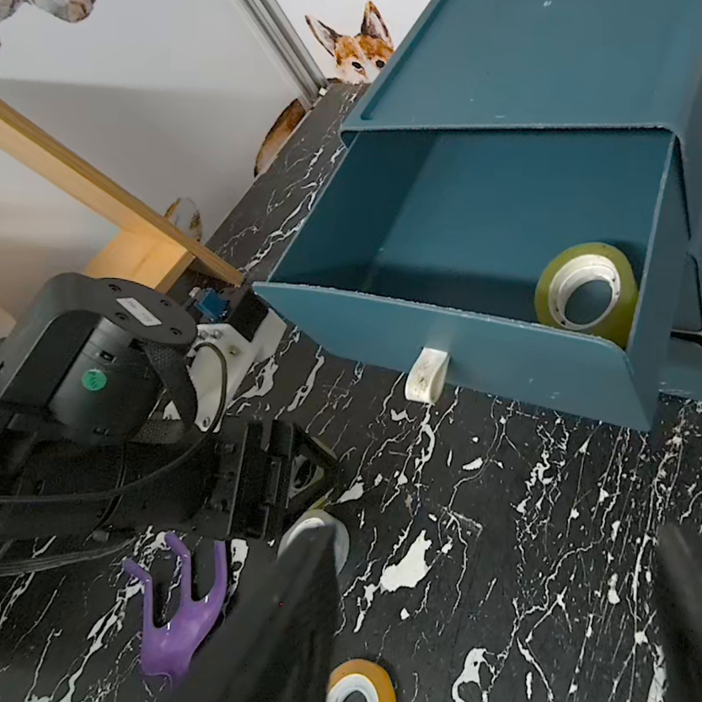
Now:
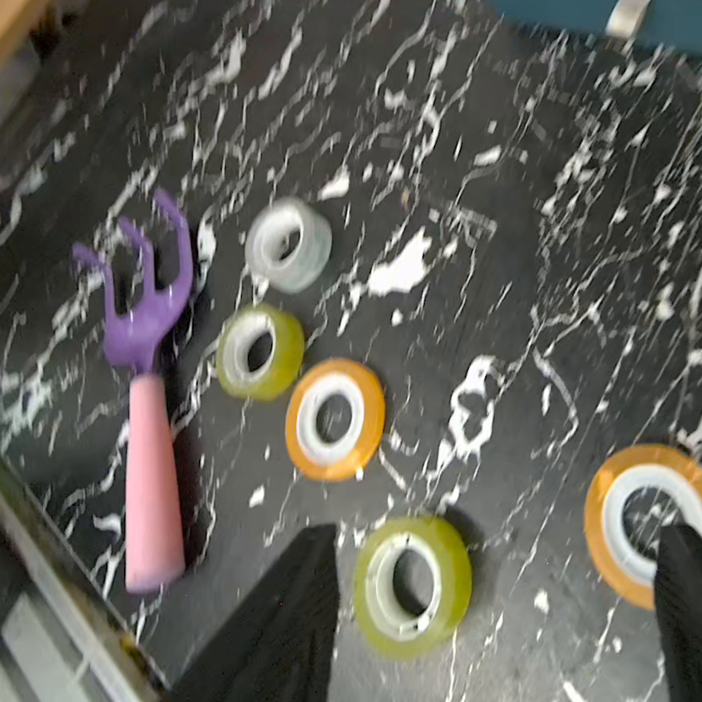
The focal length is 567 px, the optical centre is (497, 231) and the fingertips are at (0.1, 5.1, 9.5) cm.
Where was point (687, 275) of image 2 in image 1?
[627, 565]
